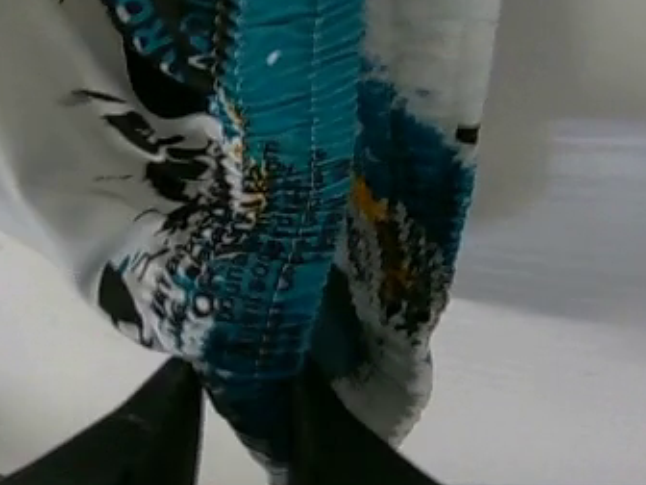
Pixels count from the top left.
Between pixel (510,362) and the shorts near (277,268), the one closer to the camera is the shorts near (277,268).
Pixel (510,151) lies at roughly 17.1 cm from the camera.
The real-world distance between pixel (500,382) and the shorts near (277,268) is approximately 11.6 cm.
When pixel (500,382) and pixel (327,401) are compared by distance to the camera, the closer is pixel (327,401).
